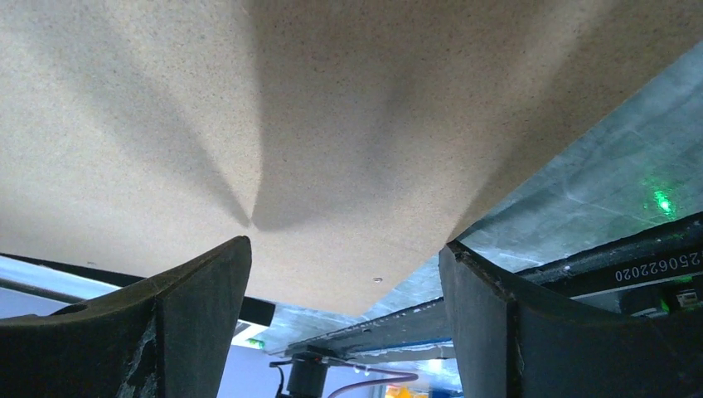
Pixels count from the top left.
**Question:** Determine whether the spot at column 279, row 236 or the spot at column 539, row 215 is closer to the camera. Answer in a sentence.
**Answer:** Between the spot at column 279, row 236 and the spot at column 539, row 215, the one that comes first in depth is the spot at column 539, row 215.

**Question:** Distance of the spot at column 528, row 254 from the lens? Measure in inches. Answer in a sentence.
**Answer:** The depth at the spot at column 528, row 254 is 5.6 inches.

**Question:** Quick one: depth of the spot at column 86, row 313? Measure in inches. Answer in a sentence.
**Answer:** The distance from the camera to the spot at column 86, row 313 is 2.7 inches.

